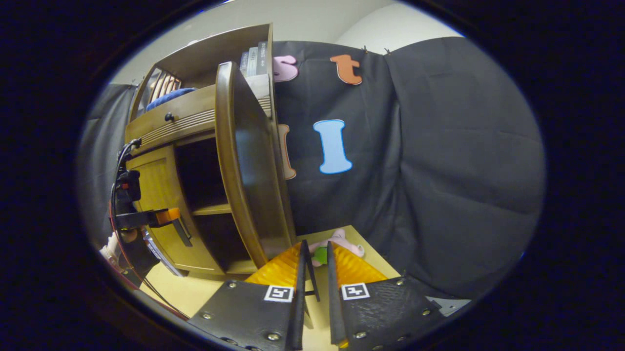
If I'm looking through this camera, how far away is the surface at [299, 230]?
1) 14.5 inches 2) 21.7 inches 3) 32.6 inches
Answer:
3) 32.6 inches
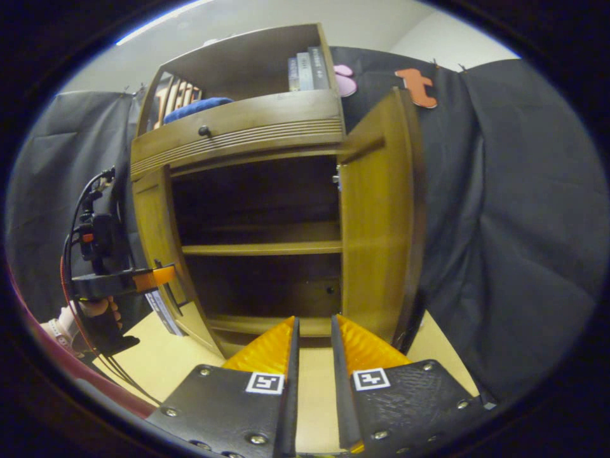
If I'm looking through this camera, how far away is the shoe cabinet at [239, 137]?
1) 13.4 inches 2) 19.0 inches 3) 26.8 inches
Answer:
1) 13.4 inches
